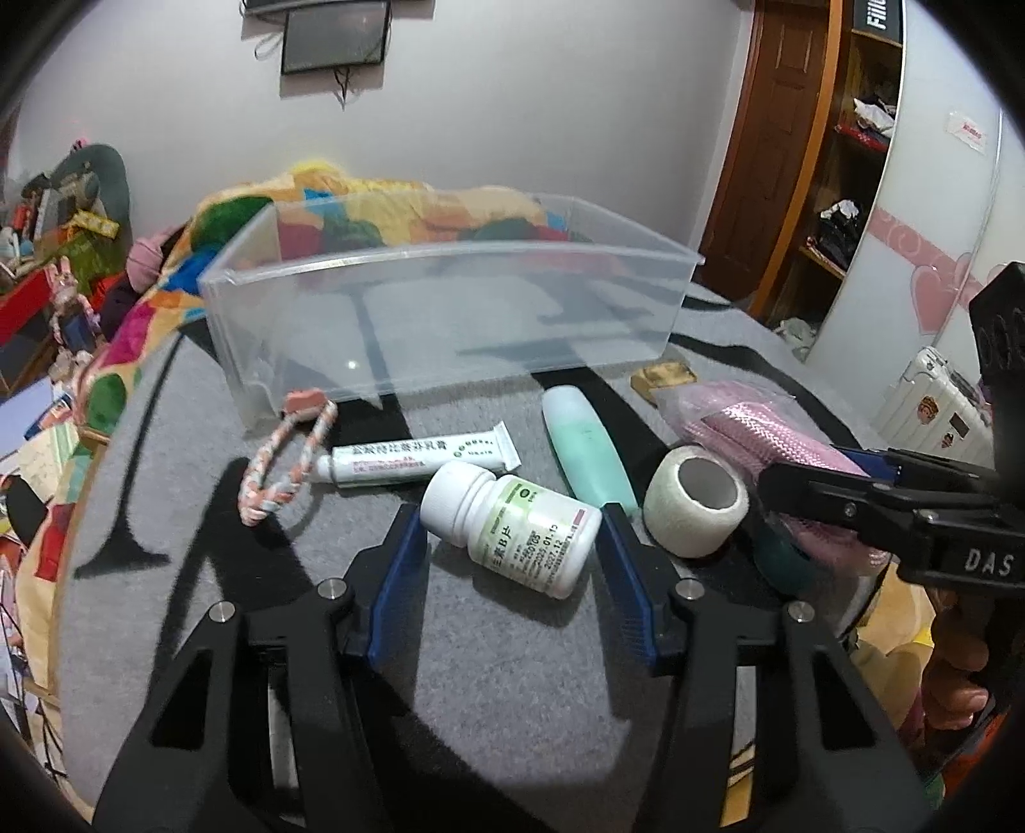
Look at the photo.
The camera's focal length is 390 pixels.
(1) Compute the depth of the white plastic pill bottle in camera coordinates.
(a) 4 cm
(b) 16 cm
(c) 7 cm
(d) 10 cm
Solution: d
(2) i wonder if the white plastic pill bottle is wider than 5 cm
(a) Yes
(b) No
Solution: b
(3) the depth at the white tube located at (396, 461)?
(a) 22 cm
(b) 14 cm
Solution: b
